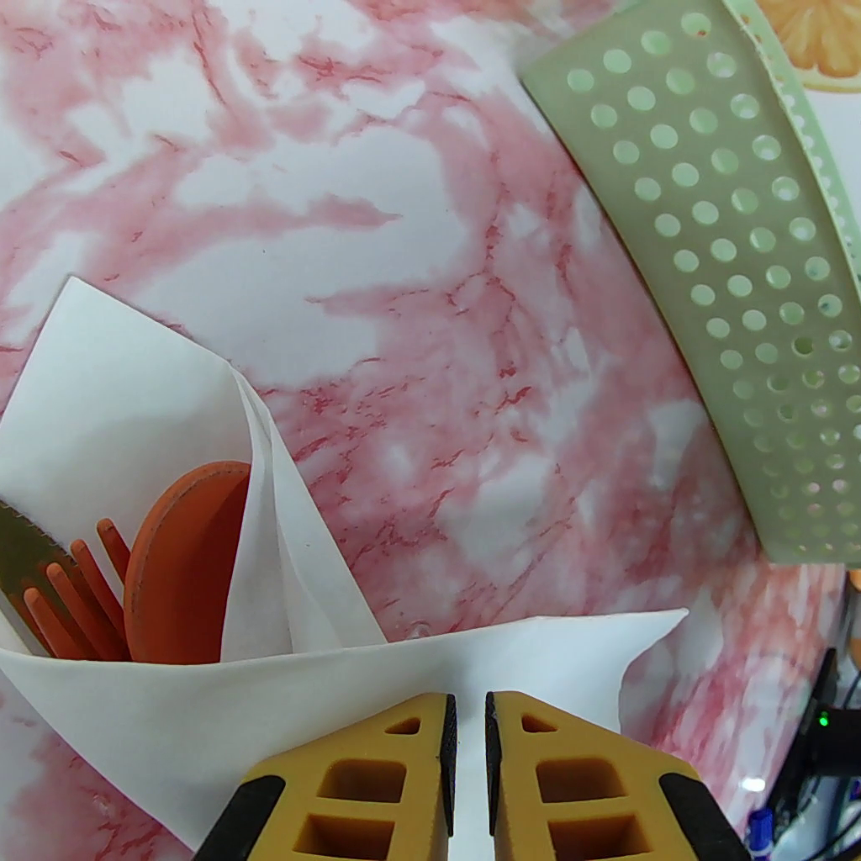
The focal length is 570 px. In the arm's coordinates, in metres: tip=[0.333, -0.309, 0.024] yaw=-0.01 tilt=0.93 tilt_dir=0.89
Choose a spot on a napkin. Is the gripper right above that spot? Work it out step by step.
Napkin: pixel (118, 404)
Going straight down, the gripper lands at: (439, 694)
Gap right in the image ≈ -0.053 m
Gap up in the image ≈ 0.047 m
Image right, in the arm's axes = (cos(yaw), sin(yaw)) = (cos(-0.01), sin(-0.01)) = (1.000, -0.010)
Image up, in the arm's axes = (-sin(yaw), cos(yaw)) = (0.010, 1.000)
Move = gap right × image right + gap up × image up = -0.053 × (1.000, -0.010) + 0.047 × (0.010, 1.000) = (-0.053, 0.048) m
New position = tip + move = (0.333, -0.309) + (-0.053, 0.048) = (0.280, -0.261) m
Length of the move = √((-0.053)² + 0.048²) = 0.072 m
Lined up (within 0.02 m)? 0.072 ≥ 0.02, so no
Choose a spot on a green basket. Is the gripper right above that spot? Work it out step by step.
Green basket: pixel (678, 106)
Going straight down, the gripper lands at: (439, 694)
Gap right in the image ≈ 0.068 m
Gap up in the image ≈ 0.156 m
Image right, in the arm's axes = (cos(yaw), sin(yaw)) = (cos(-0.01), sin(-0.01)) = (1.000, -0.010)
Image up, in the arm's axes = (-sin(yaw), cos(yaw)) = (0.010, 1.000)
Move = gap right × image right + gap up × image up = 0.068 × (1.000, -0.010) + 0.156 × (0.010, 1.000) = (0.070, 0.155) m
New position = tip + move = (0.333, -0.309) + (0.070, 0.155) = (0.403, -0.154) m
Length of the move = √(0.070² + 0.155²) = 0.170 m
Lined up (within 0.02 m)? 0.170 ≥ 0.02, so no
